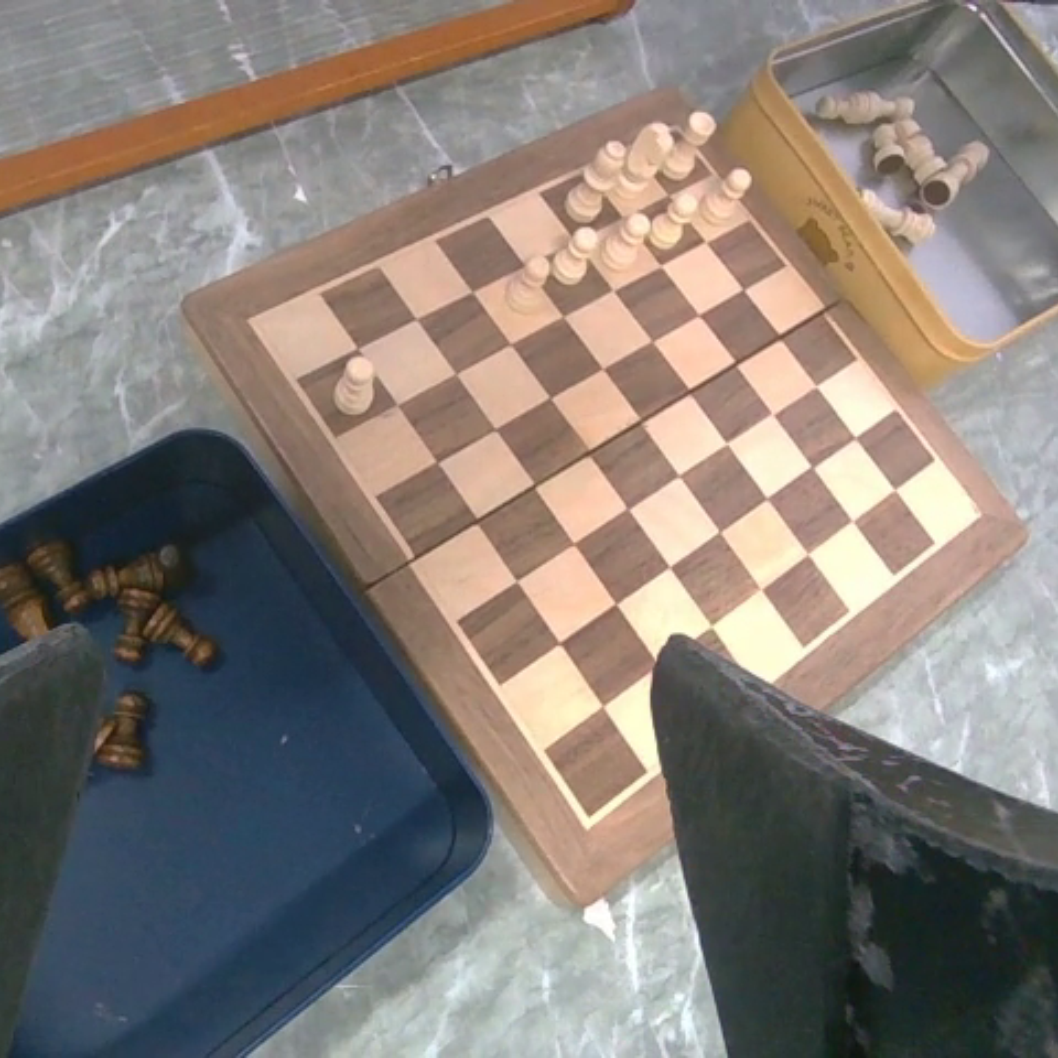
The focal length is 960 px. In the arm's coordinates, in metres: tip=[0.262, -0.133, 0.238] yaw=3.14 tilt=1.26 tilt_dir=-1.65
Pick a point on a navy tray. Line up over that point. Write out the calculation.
Navy tray: pixel (298, 770)
Going straight down, the gripper lands at: (262, 792)
Gap right in the image ≈ 0.013 m
Gap up in the image ≈ 0.008 m
Image right, in the arm's axes = (cos(yaw), sin(yaw)) = (cos(3.14), sin(3.14)) = (-1.000, 0.002)
Image up, in the arm's axes = (-sin(yaw), cos(yaw)) = (-0.002, -1.000)
Move = gap right × image right + gap up × image up = 0.013 × (-1.000, 0.002) + 0.008 × (-0.002, -1.000) = (-0.013, -0.008) m
Target = tip + move = (0.262, -0.133) + (-0.013, -0.008) = (0.249, -0.141) m
Length of the move = √((-0.013)² + (-0.008)²) = 0.015 m
Lined up before the move (within 0.02 m)? 0.015 < 0.02, so yes
